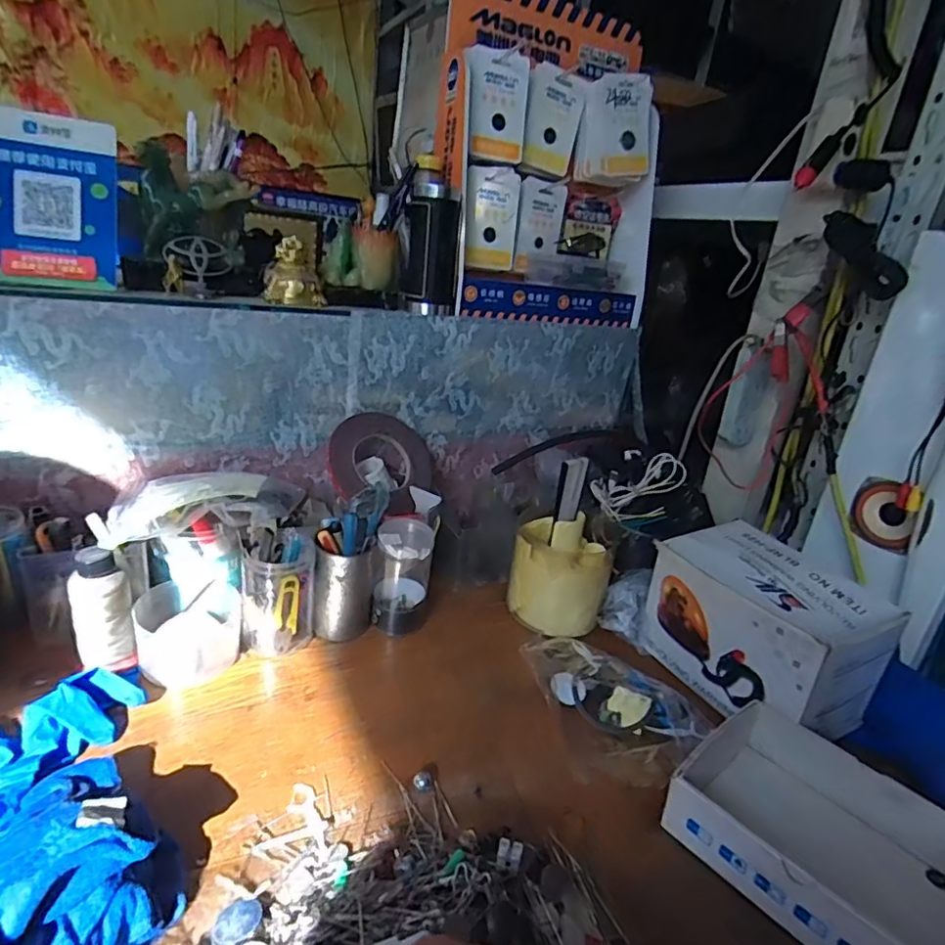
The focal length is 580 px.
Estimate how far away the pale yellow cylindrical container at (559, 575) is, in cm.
73.3
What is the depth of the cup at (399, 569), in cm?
67.1
